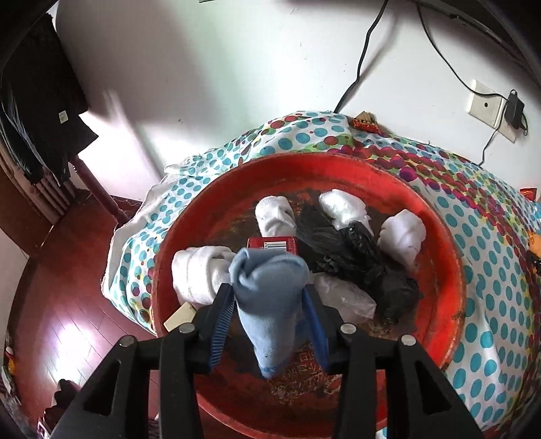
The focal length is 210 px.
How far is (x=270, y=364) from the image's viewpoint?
12.6cm

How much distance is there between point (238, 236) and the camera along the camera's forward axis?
0.244 meters

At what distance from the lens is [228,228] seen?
0.832ft

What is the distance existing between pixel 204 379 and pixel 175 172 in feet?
1.945

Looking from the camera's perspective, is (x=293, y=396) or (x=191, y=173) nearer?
(x=293, y=396)

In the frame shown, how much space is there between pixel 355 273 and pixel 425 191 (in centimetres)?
20.2

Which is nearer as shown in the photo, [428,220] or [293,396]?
[293,396]

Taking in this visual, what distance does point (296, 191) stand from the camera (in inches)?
10.88

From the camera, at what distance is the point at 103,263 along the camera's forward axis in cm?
99.6

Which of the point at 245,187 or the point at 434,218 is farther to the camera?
the point at 245,187

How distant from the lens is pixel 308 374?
0.491 feet

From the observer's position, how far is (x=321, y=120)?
34.2cm

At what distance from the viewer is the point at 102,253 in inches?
41.12

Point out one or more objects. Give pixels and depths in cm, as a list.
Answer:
- blue sock [267, 297]: 11.6 cm
- red basin [443, 270]: 16.8 cm

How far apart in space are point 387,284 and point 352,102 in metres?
0.372

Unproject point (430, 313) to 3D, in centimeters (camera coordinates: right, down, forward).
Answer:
(17.4, 8.6, 15.7)

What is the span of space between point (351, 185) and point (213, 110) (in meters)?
0.417

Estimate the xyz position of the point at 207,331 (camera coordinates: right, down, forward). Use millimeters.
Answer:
(-24, 40, 75)
